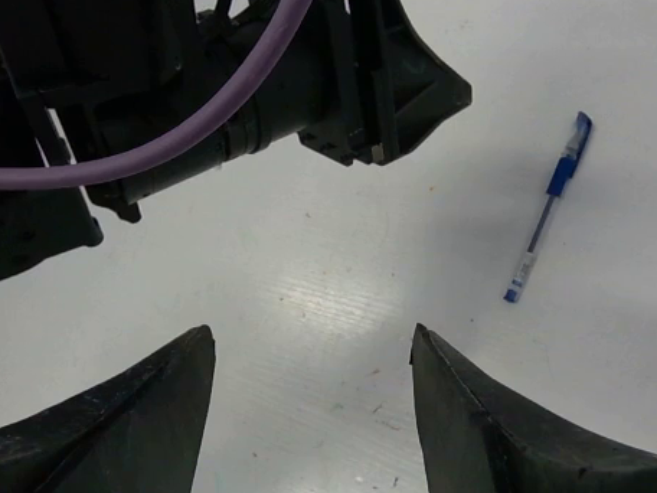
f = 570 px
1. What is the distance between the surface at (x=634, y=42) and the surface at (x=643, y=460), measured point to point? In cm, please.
roughly 45.1 cm
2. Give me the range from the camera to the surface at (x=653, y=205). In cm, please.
roughly 38.7 cm
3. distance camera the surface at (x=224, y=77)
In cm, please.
roughly 23.9 cm
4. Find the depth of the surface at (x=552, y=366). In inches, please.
roughly 14.8 in
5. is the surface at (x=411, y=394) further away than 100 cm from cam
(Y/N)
N
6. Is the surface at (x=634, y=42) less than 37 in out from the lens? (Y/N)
Y
